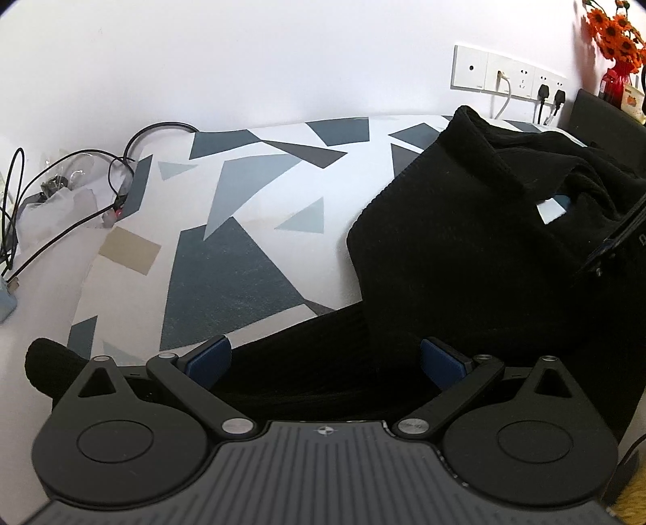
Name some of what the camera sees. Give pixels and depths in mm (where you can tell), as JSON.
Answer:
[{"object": "red vase", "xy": [613, 85]}, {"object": "black knit garment", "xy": [464, 242]}, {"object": "white wall socket strip", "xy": [508, 74], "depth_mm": 464}]

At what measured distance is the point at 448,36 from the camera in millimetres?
395

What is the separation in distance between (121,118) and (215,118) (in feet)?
0.533

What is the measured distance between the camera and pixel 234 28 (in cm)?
32.5

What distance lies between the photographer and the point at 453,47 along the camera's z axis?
0.413 metres

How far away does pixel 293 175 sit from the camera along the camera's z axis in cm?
32.6

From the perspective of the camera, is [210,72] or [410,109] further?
[410,109]

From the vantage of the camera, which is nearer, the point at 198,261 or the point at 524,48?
the point at 198,261

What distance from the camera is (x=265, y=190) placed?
0.306 metres

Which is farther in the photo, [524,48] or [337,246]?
[524,48]

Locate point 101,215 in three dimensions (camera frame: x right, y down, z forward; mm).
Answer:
(-268, -63, 287)

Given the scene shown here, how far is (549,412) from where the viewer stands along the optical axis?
54 millimetres

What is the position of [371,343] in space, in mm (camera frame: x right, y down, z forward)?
(24, 40, 156)

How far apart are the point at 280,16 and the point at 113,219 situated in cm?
36.6

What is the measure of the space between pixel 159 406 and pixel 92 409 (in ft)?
0.065

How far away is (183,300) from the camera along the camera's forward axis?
0.204m

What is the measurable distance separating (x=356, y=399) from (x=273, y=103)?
1.474 ft

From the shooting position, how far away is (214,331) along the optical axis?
0.186m
